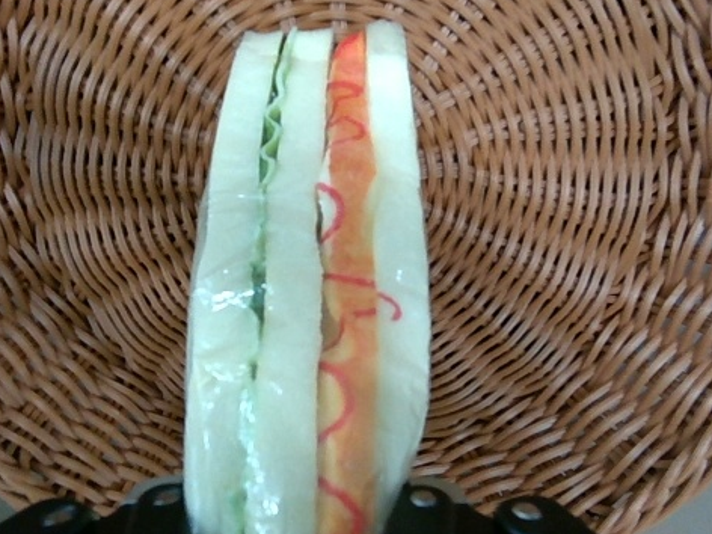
### does the camera sit more than 30 centimeters from the basket weave at 614,193
True or false?
False.

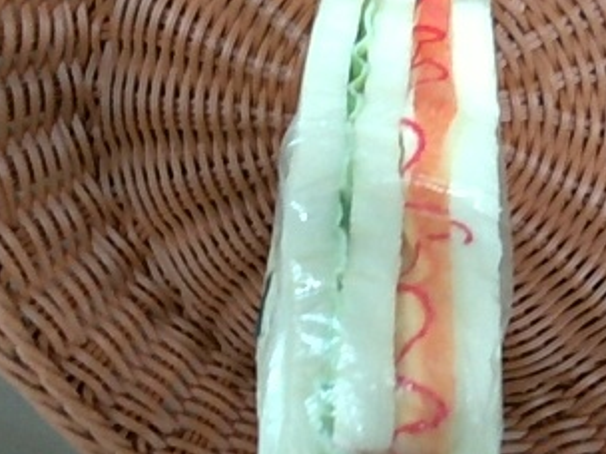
### does the camera sit more than 20 centimeters from the basket at 50,54
True or false?
True.

